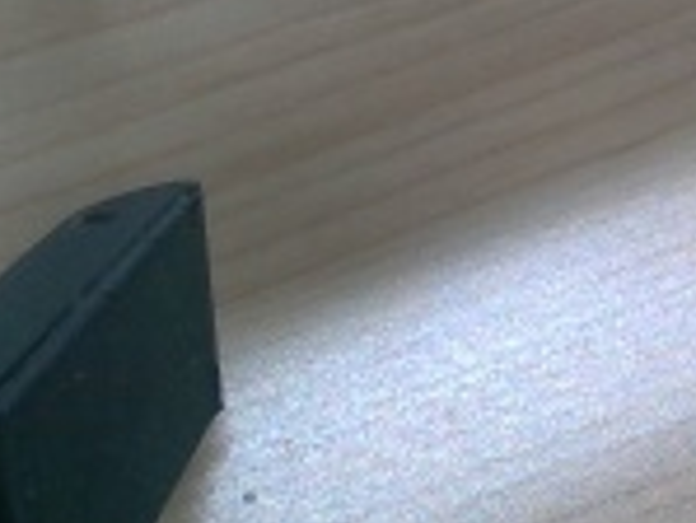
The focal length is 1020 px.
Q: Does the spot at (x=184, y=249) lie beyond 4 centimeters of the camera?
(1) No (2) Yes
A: (2)
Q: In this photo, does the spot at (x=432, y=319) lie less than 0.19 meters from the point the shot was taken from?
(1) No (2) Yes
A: (2)
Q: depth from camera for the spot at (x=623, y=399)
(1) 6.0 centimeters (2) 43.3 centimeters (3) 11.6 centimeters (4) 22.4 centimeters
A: (3)
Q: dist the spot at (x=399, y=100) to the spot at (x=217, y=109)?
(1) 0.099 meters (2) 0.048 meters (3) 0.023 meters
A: (3)
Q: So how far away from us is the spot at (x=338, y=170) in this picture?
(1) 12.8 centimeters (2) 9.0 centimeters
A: (1)
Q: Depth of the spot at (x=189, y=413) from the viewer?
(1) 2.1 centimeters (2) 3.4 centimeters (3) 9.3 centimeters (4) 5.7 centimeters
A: (3)
